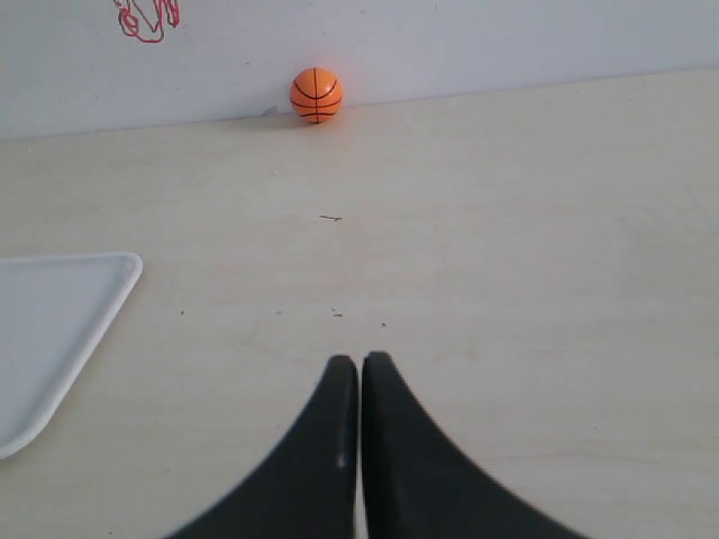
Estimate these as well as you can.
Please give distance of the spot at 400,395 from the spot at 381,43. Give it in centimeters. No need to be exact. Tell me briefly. Around 59 centimetres, point to point.
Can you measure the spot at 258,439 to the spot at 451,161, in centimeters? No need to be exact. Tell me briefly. Best guess: 32 centimetres.
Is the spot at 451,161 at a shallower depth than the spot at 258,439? no
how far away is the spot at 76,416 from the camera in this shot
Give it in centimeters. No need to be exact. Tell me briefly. Roughly 33 centimetres.
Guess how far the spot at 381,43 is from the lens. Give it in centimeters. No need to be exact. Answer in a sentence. I'd say 63 centimetres.
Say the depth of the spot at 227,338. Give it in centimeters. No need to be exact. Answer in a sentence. It's roughly 37 centimetres from the lens.
